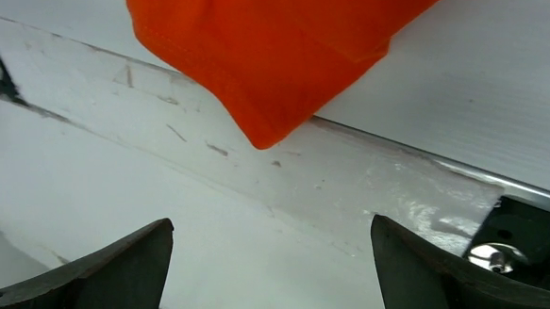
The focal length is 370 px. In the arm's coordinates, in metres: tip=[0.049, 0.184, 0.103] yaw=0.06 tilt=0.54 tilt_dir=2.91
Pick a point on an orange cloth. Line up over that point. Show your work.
Orange cloth: pixel (275, 28)
Spot straight below the gripper: (347, 126)
Gap right in the image ≈ -0.036 m
Gap up in the image ≈ 0.049 m
Image right, in the arm's axes = (cos(yaw), sin(yaw)) = (cos(0.06), sin(0.06)) = (0.998, 0.060)
Image up, in the arm's axes = (-sin(yaw), cos(yaw)) = (-0.060, 0.998)
Move = gap right * image right + gap up * image up = -0.036 * (0.998, 0.060) + 0.049 * (-0.060, 0.998) = (-0.039, 0.047) m
New position = tip + move = (0.049, 0.184) + (-0.039, 0.047) = (0.010, 0.231) m
Distance to move = sqrt((-0.039)^2 + 0.047^2) = 0.061 m
Lined up to begin with (within 0.02 m)? 0.061 >= 0.02, so no
